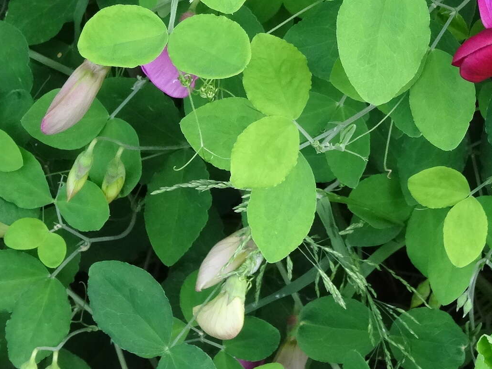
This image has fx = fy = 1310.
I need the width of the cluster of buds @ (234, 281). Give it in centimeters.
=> 1.1 centimeters wide.
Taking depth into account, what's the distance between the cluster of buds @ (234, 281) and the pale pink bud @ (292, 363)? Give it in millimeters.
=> ~61 millimeters
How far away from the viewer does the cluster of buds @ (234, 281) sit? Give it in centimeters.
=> 27.3 centimeters or so.
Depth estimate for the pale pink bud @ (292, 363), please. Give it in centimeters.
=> That's 32.6 centimeters.
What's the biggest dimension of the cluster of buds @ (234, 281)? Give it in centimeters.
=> My estimate is 2.4 centimeters.
